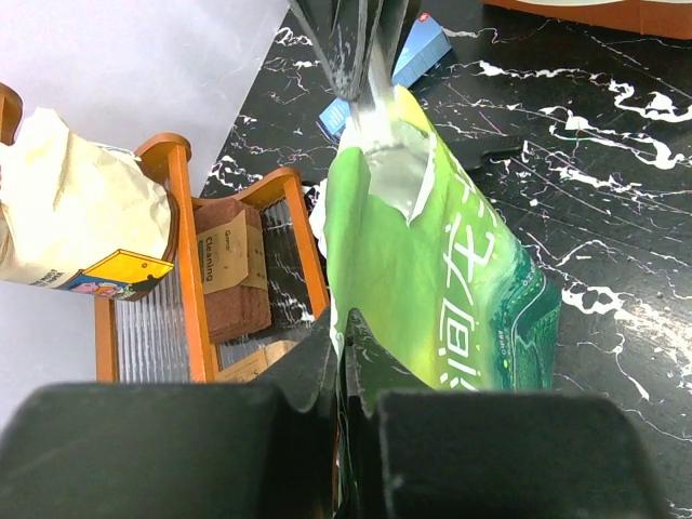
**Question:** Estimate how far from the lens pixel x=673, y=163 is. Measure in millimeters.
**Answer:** about 333 mm

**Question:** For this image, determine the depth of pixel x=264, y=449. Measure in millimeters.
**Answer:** about 34 mm

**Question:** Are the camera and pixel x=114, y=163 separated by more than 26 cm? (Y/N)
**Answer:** Y

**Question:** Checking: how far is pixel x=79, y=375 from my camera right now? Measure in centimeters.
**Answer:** about 56 cm

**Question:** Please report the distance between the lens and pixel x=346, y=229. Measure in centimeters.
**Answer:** about 14 cm

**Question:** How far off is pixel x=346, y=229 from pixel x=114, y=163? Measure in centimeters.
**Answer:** about 28 cm

